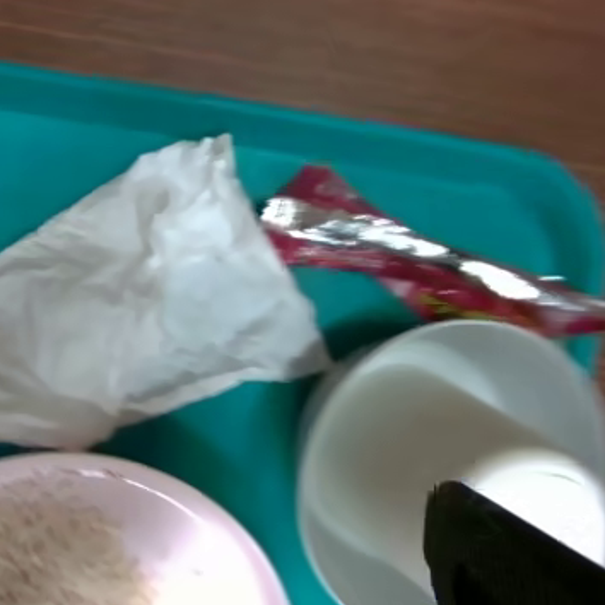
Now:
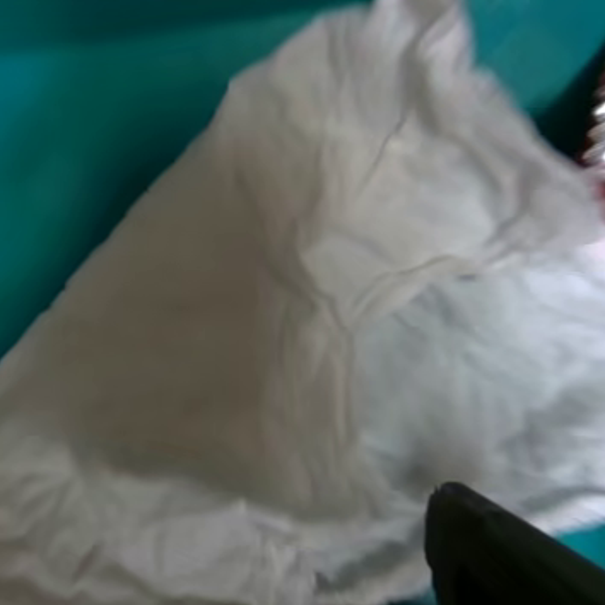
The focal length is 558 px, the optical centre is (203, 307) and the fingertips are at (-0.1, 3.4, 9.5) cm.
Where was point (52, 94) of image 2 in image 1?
[61, 137]
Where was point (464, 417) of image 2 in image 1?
[207, 323]
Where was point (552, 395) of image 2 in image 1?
[245, 319]
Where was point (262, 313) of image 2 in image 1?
[130, 251]
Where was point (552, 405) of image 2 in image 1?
[244, 324]
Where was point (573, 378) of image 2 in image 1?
[254, 313]
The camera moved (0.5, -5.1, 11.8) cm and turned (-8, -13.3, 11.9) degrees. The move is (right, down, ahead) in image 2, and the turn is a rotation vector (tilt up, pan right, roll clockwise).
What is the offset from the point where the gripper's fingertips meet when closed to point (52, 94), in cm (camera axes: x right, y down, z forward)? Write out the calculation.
In image 1: (61, 137)
Lens distortion: small
With the camera's turn undone = (61, 137) rotated by (8, 13.3, -11.9) degrees = (149, 77)
Parallax in x = 149 - 52 = 97 px
Pixels from centre = 149 - 203 = -54 px
Depth = (focal length * move right - pixels from centre * move ahead) / parallax = (558 * 0.5 - (-54) * 11.8) / 97 = (279 - (-637.2)) / 97 = 916.2 / 97 = 9.4 cm
Right of the camera = (x - centre x) * depth / focal length = (52 - 203) * 9.4 / 558 = -2.5 cm
Down from the camera = (y - centre y) * depth / focal length = (94 - 307) * 9.4 / 558 = -3.6 cm
From the fingertips = (right, down, depth) - fingertips = (-2.5, -3.6, 9.4) - (-0.1, 3.4, 9.5) = (-2.4, -7.0, -0.1) cm
Between the fingers? no
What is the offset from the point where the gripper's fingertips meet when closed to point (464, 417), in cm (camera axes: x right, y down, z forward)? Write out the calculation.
In image 1: (207, 323)
Lens distortion: small
With the camera's turn undone = (207, 323) rotated by (8, 13.3, -11.9) degrees = (334, 229)
Parallax in y = 229 - 417 = -188 px
Pixels from centre = 229 - 307 = -78 px
Depth = (focal length * move down - pixels from centre * move ahead) / parallax = (558 * (-5.1) - (-78) * 11.8) / (-188) = (-2845.8 - (-920.4)) / (-188) = -1925.4 / (-188) = 10.2 cm
Right of the camera = (x - centre x) * depth / focal length = (464 - 203) * 10.2 / 558 = 4.8 cm
Down from the camera = (y - centre y) * depth / focal length = (417 - 307) * 10.2 / 558 = 2.0 cm
From the fingertips = (right, down, depth) - fingertips = (4.8, 2.0, 10.2) - (-0.1, 3.4, 9.5) = (4.9, -1.4, 0.7) cm
Between the fingers? maybe
